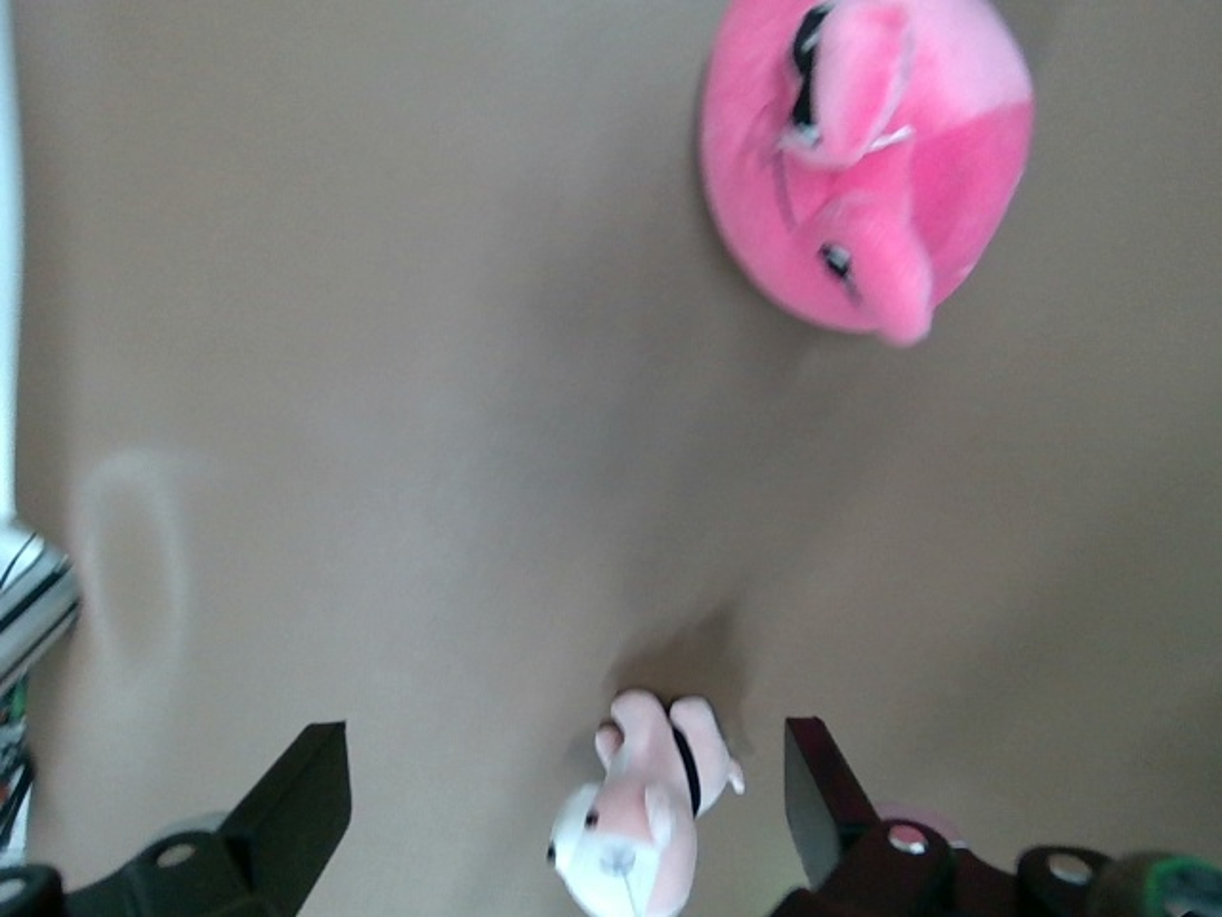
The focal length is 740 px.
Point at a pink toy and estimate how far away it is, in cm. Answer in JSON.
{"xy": [867, 125], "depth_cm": 26.1}
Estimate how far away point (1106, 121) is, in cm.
41.9
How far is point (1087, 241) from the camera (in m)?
0.453
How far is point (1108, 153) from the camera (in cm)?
42.7
